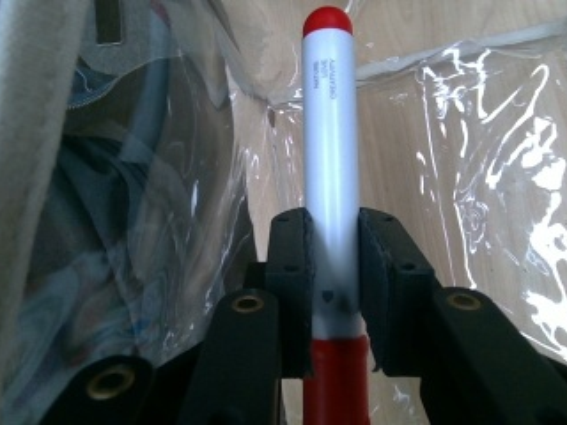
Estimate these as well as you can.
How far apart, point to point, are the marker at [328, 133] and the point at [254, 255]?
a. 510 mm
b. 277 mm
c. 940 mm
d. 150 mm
d. 150 mm
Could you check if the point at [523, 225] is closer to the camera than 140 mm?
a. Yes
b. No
b. No
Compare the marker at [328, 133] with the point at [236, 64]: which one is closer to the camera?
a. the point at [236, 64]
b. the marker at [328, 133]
b. the marker at [328, 133]
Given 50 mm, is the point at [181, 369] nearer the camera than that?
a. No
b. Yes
a. No
